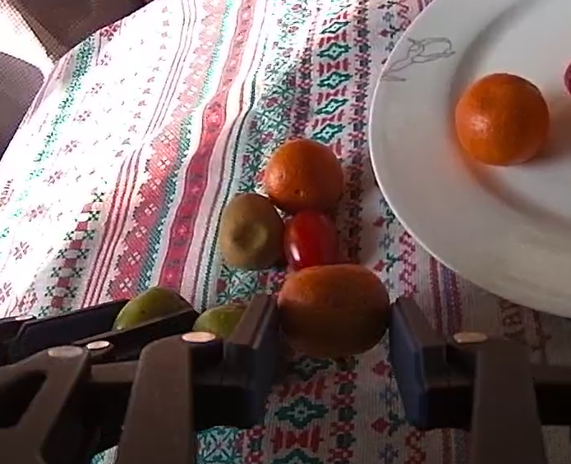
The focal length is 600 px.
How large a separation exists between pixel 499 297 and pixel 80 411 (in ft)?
0.43

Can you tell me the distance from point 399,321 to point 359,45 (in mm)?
199

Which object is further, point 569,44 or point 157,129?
point 157,129

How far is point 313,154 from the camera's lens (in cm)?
22.5

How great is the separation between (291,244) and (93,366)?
0.414 ft

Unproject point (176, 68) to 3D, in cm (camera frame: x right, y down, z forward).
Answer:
(-7.0, -10.2, 37.3)

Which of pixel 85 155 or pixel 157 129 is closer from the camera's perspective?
pixel 157 129

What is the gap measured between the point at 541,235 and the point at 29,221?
0.947 feet

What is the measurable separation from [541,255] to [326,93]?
147mm

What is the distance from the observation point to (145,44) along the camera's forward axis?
0.41 m

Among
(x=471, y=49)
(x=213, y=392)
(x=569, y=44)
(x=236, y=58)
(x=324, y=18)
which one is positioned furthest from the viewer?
(x=236, y=58)

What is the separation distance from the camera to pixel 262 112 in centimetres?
29.1

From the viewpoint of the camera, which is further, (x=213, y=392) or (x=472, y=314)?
(x=472, y=314)

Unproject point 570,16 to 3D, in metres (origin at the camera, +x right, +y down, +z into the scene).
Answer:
(0.119, -0.089, 0.224)

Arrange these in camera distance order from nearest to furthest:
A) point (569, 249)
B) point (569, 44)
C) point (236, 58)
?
point (569, 249) < point (569, 44) < point (236, 58)

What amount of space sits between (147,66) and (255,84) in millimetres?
121

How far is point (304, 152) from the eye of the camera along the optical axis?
226mm

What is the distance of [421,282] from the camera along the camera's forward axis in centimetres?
19.2

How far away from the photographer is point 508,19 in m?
0.24

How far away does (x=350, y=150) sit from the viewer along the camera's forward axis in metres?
0.25

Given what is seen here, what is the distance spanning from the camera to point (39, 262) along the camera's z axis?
30.9 centimetres

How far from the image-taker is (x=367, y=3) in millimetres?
299

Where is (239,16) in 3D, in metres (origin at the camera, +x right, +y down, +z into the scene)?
(-0.030, -0.136, 0.371)
